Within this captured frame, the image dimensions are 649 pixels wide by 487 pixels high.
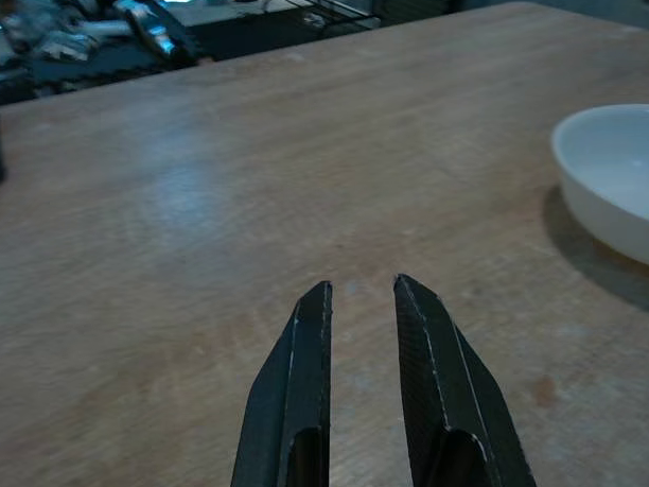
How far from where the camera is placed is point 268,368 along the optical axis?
80mm

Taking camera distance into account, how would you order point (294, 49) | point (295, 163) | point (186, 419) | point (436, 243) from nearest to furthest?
1. point (186, 419)
2. point (436, 243)
3. point (295, 163)
4. point (294, 49)

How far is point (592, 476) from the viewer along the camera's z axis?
178 mm

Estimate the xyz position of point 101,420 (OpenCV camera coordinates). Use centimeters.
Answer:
(-10.4, 8.2, 20.2)

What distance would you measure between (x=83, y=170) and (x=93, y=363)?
20.7 cm

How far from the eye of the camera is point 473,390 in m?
0.072

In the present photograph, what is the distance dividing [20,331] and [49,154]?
0.212m

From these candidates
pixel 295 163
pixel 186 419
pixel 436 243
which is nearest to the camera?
pixel 186 419

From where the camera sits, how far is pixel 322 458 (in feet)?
0.227

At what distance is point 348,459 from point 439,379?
0.132 m

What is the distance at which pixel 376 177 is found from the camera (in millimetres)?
345

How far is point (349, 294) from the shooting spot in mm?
254

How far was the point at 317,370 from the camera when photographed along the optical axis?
75 millimetres

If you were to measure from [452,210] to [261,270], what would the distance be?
14.1cm

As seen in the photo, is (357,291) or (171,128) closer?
(357,291)

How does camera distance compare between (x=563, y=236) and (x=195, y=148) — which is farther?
(x=195, y=148)

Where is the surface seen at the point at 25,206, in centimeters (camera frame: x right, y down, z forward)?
(-22.8, -2.8, 33.0)

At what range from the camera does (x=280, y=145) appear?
1.278ft

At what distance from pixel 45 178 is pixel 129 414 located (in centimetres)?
24.8

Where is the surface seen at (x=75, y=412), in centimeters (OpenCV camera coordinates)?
(-11.8, 8.0, 20.6)

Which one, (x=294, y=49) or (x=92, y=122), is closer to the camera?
(x=92, y=122)

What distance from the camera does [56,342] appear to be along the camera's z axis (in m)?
0.236

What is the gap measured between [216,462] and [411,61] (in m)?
0.502
